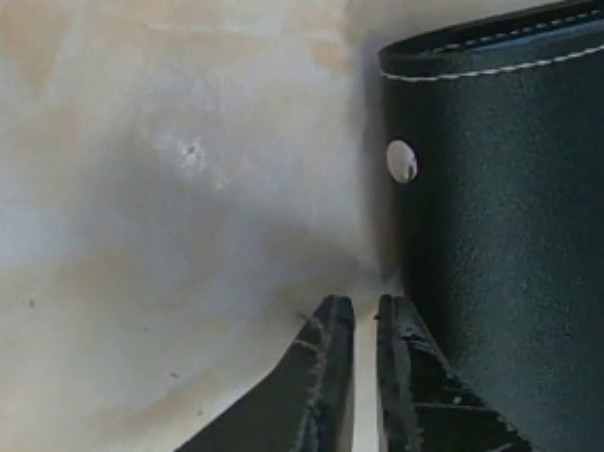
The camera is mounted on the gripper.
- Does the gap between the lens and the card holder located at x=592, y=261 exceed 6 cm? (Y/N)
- Y.
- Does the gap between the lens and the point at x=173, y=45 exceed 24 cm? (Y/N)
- N.
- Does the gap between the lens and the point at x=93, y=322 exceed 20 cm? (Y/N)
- N.
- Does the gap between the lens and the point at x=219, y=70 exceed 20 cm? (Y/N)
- N.
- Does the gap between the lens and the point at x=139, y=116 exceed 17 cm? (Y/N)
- N.
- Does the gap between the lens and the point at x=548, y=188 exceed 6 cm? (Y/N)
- Y.
